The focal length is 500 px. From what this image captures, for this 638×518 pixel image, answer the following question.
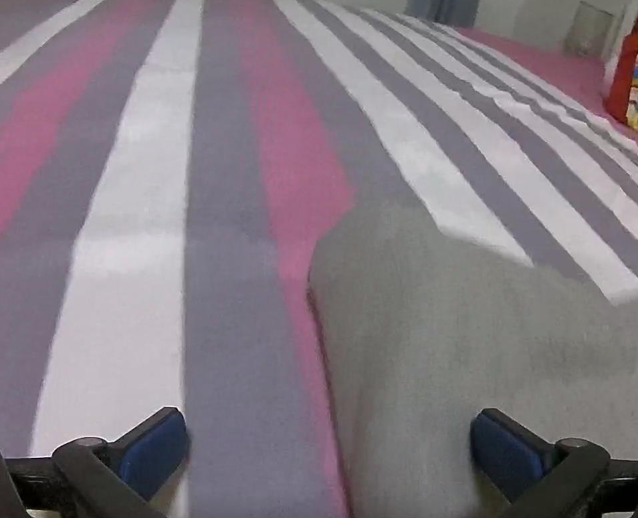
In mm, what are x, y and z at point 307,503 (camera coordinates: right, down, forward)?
(-4, 79, 149)

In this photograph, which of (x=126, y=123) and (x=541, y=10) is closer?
(x=126, y=123)

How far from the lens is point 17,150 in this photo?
11.65 inches

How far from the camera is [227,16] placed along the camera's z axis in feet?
2.388

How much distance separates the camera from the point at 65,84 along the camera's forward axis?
15.84 inches

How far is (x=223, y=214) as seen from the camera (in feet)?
0.899

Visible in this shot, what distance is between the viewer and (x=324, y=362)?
0.199 m

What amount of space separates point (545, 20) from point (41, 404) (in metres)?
2.213

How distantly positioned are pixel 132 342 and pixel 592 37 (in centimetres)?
178.8

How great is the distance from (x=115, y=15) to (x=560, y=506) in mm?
808

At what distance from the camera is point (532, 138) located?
51.1cm

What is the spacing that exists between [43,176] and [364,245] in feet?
0.689

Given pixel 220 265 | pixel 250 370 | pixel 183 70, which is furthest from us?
pixel 183 70

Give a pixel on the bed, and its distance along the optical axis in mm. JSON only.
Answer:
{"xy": [170, 155], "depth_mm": 319}

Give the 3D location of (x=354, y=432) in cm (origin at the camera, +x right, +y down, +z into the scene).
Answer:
(1.2, 5.8, 16.0)

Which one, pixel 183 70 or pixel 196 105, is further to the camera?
pixel 183 70

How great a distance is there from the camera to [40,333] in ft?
0.597

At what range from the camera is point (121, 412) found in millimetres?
163
